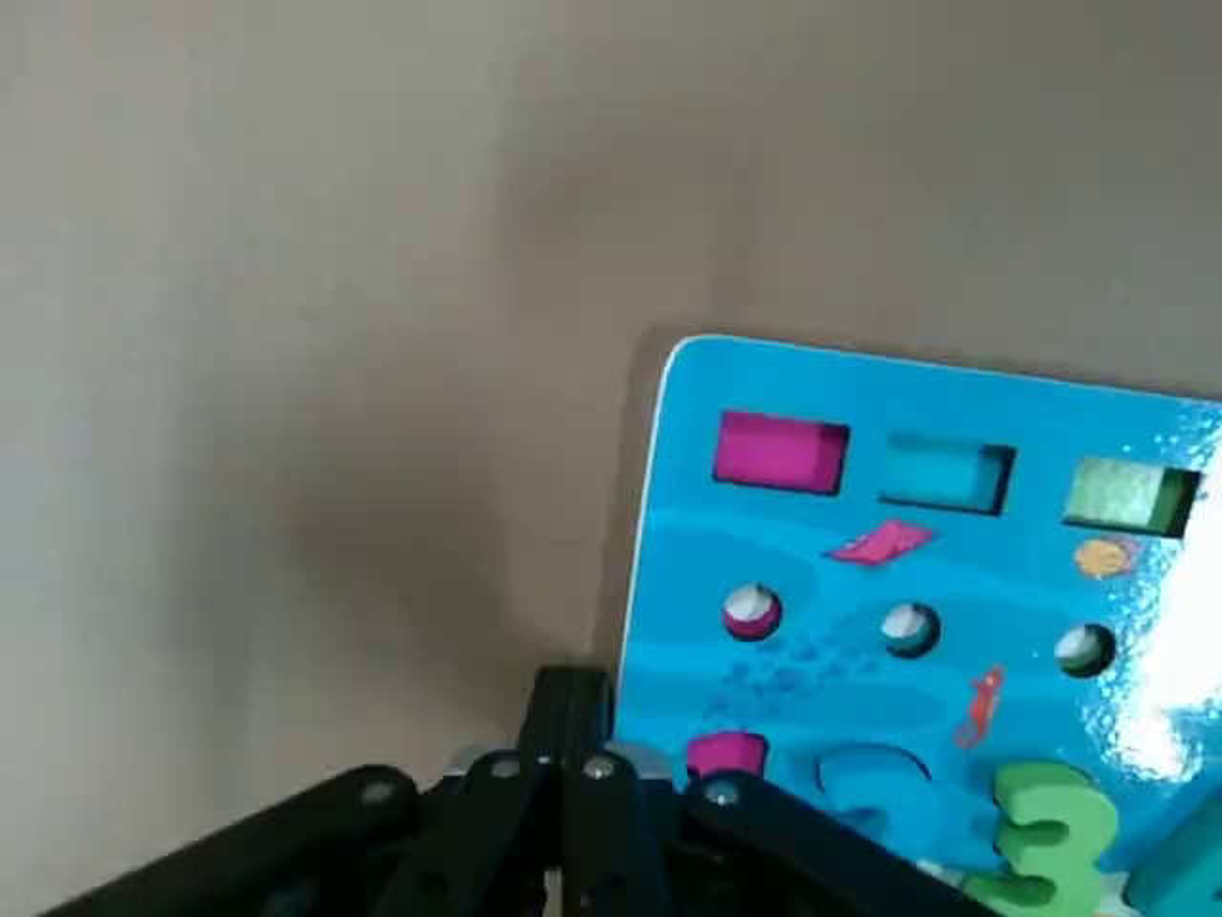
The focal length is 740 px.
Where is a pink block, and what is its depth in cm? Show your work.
Location: (787, 453)
Edge pixels: (719, 445), (842, 461)
Size in the image = sqrt((842 - 719)^2 + (461 - 445)^2) = 124 px
Physical size: about 2.4 cm
Distance from the camera = focal length * physical size / size in the image = 740 * 2.4 / 124 = 14.3 cm
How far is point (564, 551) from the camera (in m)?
0.149
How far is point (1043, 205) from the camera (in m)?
0.136
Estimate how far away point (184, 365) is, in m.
0.140
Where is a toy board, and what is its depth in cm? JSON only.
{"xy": [927, 587], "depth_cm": 14.6}
